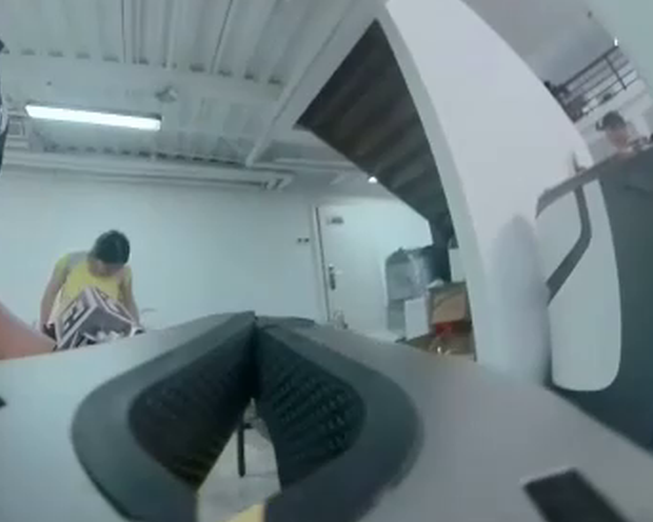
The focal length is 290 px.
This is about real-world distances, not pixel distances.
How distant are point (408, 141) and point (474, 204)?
1.480 m

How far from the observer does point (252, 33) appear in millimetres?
1527

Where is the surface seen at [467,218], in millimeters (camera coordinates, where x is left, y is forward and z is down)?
(-575, 1167, -150)

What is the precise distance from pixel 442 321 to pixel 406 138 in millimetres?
1529

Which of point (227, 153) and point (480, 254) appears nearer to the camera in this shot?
point (480, 254)

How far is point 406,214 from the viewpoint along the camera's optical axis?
15.691ft

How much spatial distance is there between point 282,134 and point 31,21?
2.313m

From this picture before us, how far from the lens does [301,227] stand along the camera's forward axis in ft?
12.633

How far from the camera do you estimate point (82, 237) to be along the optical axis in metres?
2.478

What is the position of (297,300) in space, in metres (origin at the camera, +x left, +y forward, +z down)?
(0.343, 3.681, 0.489)

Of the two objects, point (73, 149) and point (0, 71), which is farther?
point (73, 149)

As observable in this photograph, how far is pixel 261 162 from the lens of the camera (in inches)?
119.16

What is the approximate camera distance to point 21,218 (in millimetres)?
2090

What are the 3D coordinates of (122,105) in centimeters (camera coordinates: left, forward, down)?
(181.8, 190.7, -134.2)

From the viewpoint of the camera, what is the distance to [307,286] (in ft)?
12.382

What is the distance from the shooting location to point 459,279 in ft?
6.453

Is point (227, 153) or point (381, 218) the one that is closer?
point (227, 153)

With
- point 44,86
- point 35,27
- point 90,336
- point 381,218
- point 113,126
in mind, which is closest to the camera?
point 90,336

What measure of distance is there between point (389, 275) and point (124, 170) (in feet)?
9.646

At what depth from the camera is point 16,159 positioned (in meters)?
1.785

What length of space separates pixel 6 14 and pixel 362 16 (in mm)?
2397

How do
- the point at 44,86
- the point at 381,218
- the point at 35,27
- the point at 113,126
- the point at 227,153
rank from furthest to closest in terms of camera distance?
the point at 381,218
the point at 227,153
the point at 113,126
the point at 44,86
the point at 35,27

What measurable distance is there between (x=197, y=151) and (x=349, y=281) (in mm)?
2632
